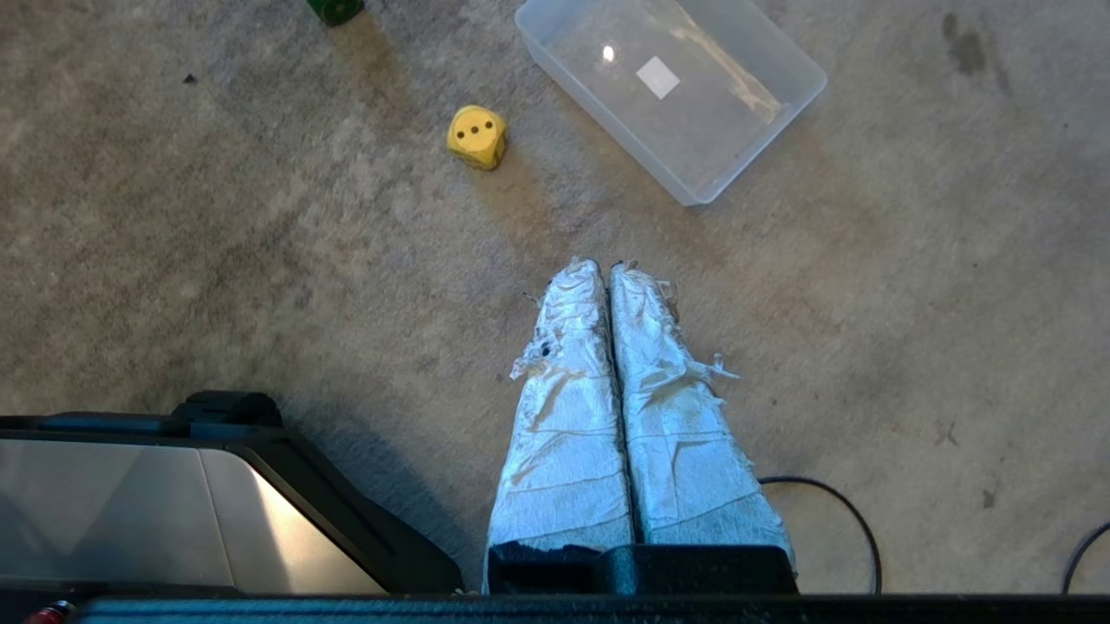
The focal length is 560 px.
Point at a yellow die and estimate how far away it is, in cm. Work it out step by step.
Position in the image: (479, 128)
Opposite edges: (450, 126), (505, 148)
Span in the image = sqrt((505 - 450)^2 + (148 - 126)^2) = 59 px
Physical span: about 5.9 cm
Distance = focal length * physical span / span in the image = 560 * 5.9 / 59 = 56.0 cm
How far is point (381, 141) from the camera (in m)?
0.61
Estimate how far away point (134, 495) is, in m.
0.36
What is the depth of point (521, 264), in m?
0.61
